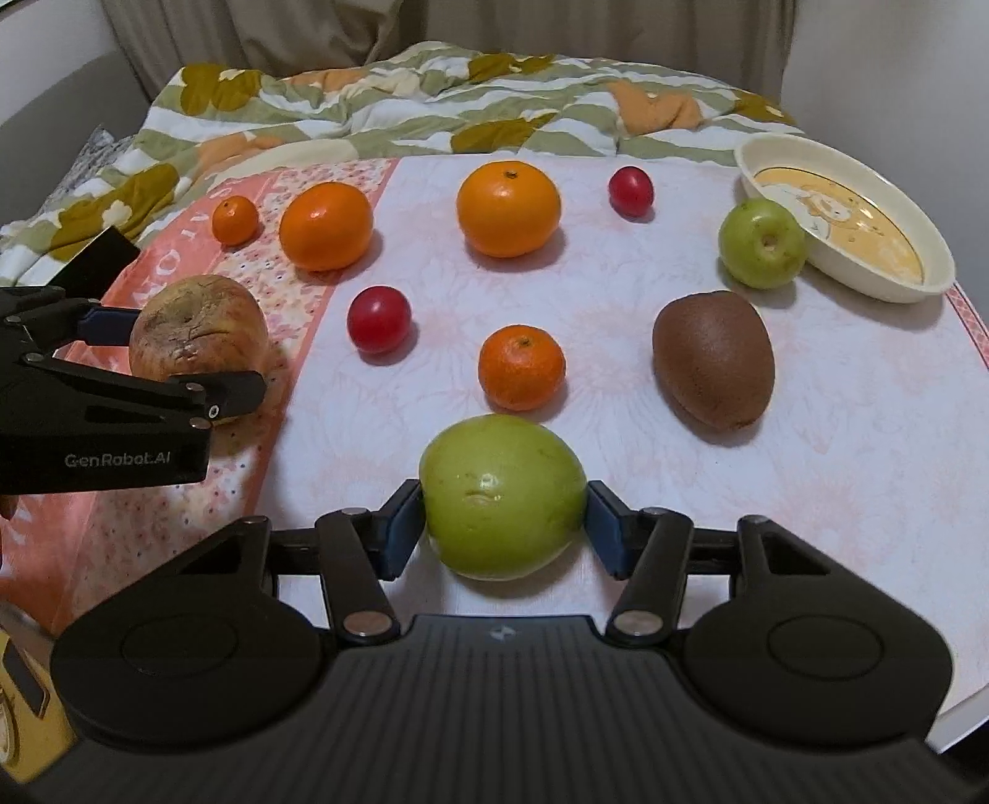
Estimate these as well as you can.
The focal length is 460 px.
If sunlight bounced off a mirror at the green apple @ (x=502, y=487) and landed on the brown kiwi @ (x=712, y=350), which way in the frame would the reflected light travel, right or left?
right

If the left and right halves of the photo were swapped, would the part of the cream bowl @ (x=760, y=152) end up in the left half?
yes

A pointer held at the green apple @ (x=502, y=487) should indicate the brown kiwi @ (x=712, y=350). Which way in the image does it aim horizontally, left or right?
right

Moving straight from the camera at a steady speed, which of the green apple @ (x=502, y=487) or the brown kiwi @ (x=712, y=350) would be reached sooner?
the green apple

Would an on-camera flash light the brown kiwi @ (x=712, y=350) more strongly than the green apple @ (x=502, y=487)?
no

